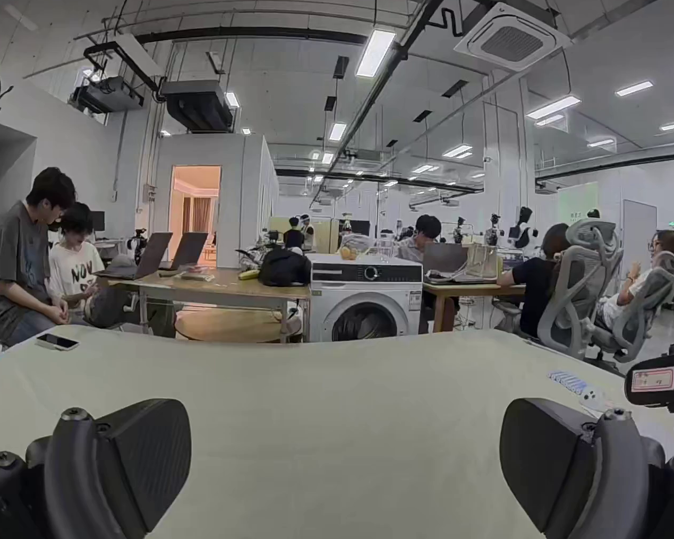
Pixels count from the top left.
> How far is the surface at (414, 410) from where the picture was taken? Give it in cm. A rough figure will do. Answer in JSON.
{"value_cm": 65}
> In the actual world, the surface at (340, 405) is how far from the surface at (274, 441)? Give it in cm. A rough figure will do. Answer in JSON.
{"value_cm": 20}
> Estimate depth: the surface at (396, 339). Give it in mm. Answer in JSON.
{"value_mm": 1194}
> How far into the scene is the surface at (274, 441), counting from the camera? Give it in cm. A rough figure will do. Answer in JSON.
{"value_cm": 52}
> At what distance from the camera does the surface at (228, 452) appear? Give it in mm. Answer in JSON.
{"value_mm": 471}
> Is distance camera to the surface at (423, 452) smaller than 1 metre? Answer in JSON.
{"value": true}
